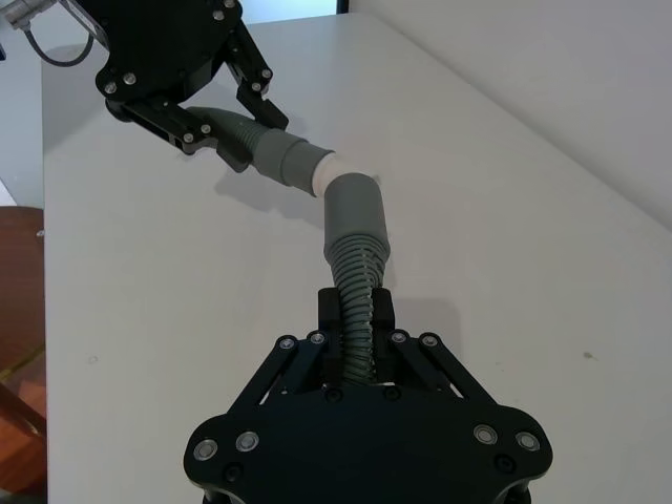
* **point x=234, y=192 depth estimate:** 40.7 cm
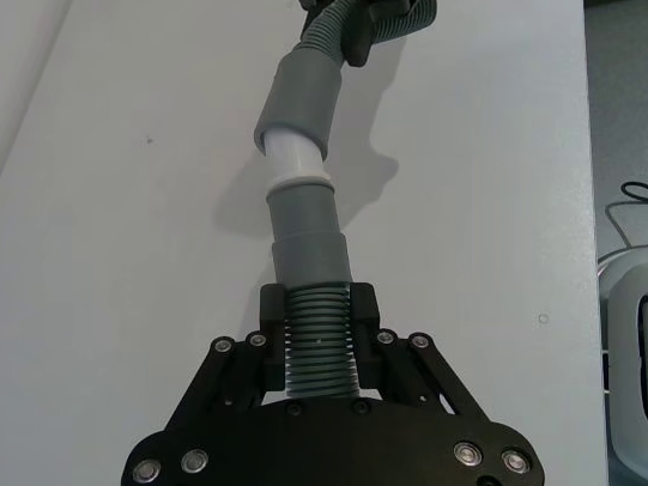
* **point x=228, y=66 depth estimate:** 43.7 cm
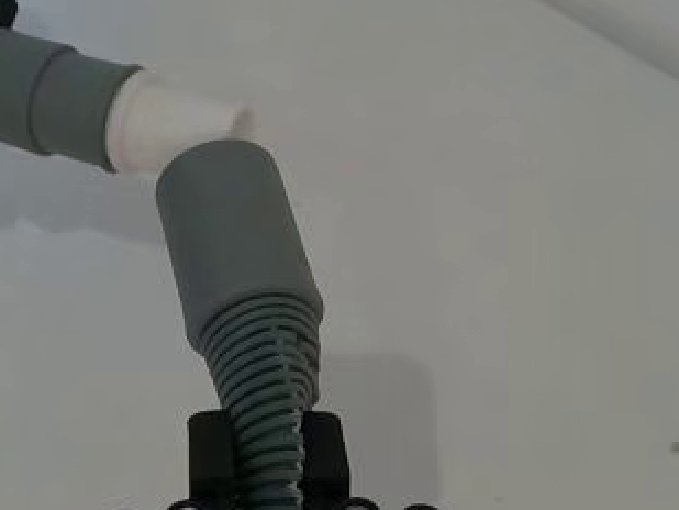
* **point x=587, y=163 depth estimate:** 37.2 cm
